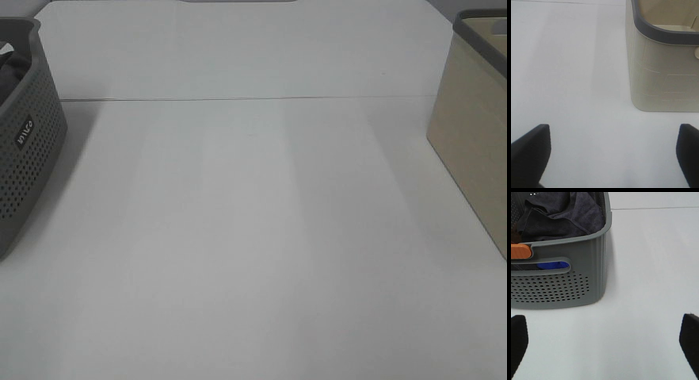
Operator: Is the beige bin near (676, 82) right of the gripper or left of it?
Robot: right
